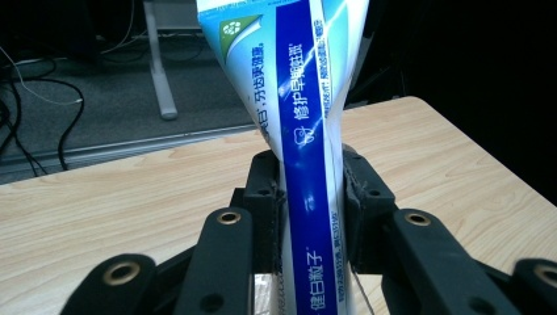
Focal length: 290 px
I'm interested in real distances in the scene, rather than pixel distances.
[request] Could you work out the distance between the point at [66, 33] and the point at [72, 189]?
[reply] 1287mm or so.
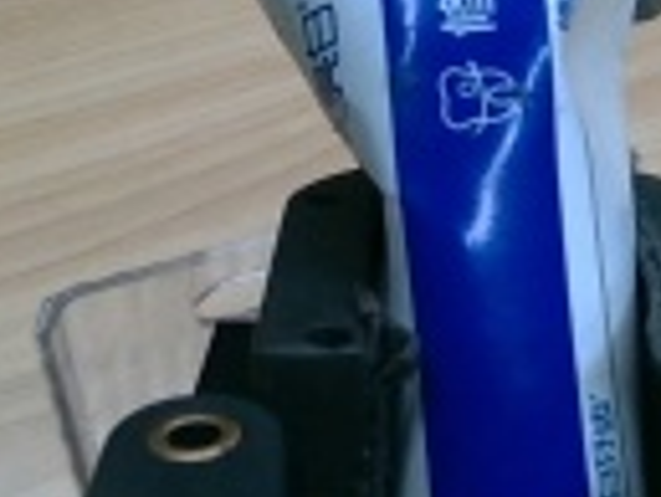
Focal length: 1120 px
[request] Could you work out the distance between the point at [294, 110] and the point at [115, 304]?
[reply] 187mm or so.
